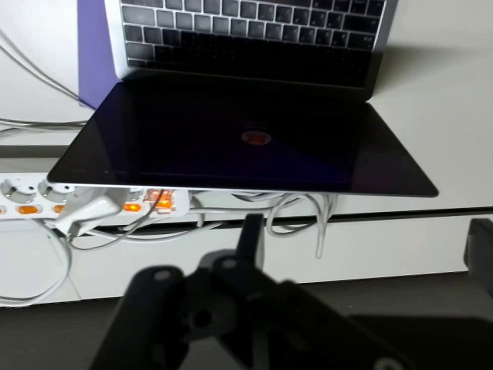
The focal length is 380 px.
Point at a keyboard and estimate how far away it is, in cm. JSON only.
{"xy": [291, 40], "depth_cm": 42.4}
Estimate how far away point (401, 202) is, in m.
0.61
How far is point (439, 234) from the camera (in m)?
0.68
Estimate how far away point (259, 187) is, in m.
0.29
